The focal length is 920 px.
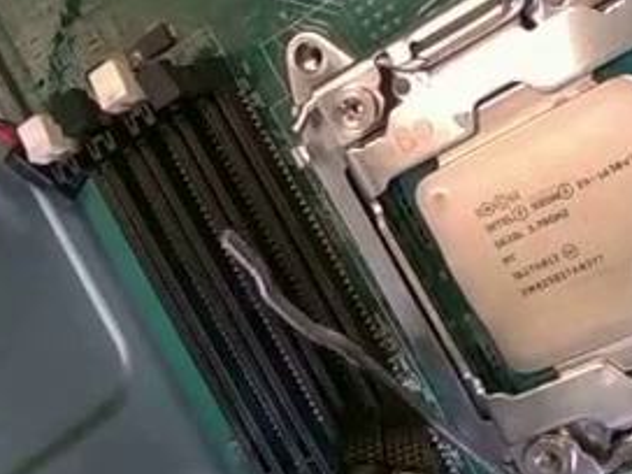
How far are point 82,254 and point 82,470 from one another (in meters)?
0.044

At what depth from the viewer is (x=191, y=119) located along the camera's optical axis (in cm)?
17.0

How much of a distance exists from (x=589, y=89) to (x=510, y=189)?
0.065ft

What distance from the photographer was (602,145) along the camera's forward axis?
0.454ft

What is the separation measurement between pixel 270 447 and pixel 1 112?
8.7 centimetres

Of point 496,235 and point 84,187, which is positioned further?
point 84,187

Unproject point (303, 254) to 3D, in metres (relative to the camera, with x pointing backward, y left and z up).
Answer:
(-0.168, 0.002, -0.003)

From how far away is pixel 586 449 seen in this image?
155mm

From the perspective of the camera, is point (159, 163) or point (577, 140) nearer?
point (577, 140)

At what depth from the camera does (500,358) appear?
0.521ft

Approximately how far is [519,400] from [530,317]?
0.051 ft

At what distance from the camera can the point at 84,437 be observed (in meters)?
0.170

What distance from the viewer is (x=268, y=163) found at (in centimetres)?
16.6

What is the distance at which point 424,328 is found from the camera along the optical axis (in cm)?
16.5

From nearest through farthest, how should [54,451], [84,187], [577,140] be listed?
1. [577,140]
2. [54,451]
3. [84,187]

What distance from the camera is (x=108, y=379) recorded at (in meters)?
0.181

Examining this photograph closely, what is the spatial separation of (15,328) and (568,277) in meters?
0.098

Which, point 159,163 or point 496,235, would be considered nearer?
point 496,235

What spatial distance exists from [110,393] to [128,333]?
1.4cm

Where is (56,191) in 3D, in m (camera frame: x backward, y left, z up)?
(-0.181, 0.051, 0.009)

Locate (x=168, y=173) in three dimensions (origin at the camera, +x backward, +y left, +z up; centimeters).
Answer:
(-17.5, 2.8, 1.2)

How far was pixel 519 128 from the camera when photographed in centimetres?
14.3

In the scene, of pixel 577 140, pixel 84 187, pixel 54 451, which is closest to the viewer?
pixel 577 140
